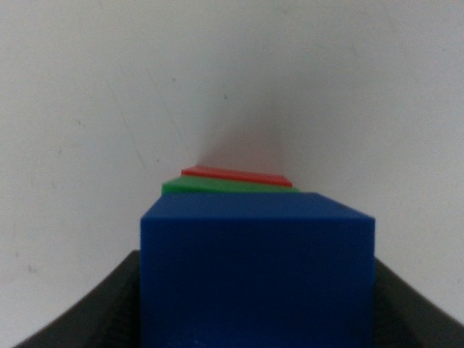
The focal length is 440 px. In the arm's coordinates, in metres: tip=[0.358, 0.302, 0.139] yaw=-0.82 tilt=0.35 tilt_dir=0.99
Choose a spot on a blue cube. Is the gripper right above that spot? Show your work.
Blue cube: pixel (257, 271)
Where the gripper would land: (247, 289)
Gap right in the picture ~ 0.003 m
Gap up in the picture ~ 0.009 m
Picture right, in the arm's axes = (cos(yaw), sin(yaw)) = (cos(-0.82), sin(-0.82)) = (0.682, -0.731)
Picture up, in the arm's axes = (-sin(yaw), cos(yaw)) = (0.731, 0.682)
Move = gap right * picture right + gap up * picture up = 0.003 * (0.682, -0.731) + 0.009 * (0.731, 0.682) = (0.009, 0.004) m
Goal = tip + move = (0.358, 0.302) + (0.009, 0.004) = (0.367, 0.306) m
Length of the move = sqrt(0.009**2 + 0.004**2) = 0.010 m
Lined up (within 0.02 m)? 0.010 < 0.02, so yes
